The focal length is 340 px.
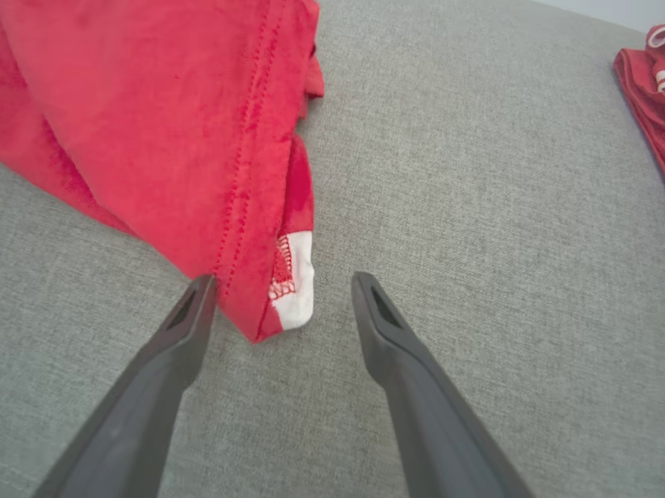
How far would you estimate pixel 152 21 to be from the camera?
124 mm

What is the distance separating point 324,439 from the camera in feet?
0.354

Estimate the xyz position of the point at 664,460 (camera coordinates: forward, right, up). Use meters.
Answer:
(0.118, 0.117, -0.074)

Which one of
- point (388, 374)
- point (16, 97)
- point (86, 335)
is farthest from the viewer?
point (16, 97)

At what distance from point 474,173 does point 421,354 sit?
116mm

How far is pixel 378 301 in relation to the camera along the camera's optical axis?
0.098m

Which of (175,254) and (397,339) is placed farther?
(175,254)

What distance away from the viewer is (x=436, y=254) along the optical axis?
14.4 centimetres

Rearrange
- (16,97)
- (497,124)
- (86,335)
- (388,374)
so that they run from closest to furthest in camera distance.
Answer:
(388,374) → (86,335) → (16,97) → (497,124)

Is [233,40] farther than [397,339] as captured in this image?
Yes

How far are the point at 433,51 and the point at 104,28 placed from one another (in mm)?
180

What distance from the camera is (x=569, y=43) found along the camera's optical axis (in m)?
0.264

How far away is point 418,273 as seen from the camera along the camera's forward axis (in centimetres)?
13.8

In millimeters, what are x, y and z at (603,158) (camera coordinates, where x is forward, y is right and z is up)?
(188, 138, 46)

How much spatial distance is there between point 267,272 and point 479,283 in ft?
0.278

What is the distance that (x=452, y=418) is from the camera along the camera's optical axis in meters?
0.064

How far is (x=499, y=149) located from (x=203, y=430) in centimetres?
18.1

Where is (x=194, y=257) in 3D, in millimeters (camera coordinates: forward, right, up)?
(113, -48, -3)

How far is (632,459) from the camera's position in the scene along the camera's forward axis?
0.385 feet

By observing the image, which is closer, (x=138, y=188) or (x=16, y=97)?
(x=138, y=188)

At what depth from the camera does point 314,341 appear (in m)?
0.120

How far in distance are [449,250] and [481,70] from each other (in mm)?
133

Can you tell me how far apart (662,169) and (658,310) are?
0.293 ft
